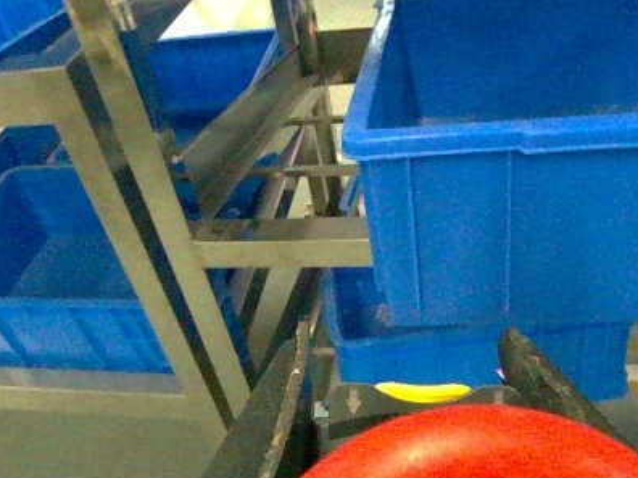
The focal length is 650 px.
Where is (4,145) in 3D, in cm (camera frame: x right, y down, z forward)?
(-65.6, -19.6, 137.0)

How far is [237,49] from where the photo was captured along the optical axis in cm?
145.7

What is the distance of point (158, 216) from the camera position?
0.707m

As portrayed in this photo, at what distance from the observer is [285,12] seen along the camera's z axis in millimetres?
1262

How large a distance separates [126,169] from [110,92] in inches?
4.28

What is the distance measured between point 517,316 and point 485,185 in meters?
0.124

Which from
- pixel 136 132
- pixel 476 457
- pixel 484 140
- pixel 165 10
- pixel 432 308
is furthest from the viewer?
pixel 165 10

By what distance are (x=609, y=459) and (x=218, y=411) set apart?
0.914 m

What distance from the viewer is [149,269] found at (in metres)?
0.770

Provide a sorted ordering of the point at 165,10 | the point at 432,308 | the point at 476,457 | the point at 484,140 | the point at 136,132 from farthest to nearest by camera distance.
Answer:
1. the point at 165,10
2. the point at 136,132
3. the point at 432,308
4. the point at 484,140
5. the point at 476,457

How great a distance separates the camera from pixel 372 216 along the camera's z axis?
1.580 ft

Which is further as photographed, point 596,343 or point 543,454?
point 596,343

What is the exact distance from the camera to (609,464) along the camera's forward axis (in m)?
0.068

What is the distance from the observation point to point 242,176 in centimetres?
87.7

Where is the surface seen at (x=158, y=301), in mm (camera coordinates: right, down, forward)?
(-195, 76, 802)

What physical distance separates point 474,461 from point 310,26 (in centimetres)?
128.2

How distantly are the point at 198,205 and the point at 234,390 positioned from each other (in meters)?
0.279

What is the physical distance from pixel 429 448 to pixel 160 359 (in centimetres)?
94.2

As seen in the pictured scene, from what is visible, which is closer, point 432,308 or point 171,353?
point 432,308

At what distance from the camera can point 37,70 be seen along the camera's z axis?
0.608 meters

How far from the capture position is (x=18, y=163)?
4.599 feet

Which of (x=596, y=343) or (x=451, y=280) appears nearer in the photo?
(x=451, y=280)

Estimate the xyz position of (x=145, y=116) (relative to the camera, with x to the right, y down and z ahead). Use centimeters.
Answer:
(-16.5, -11.8, 62.5)
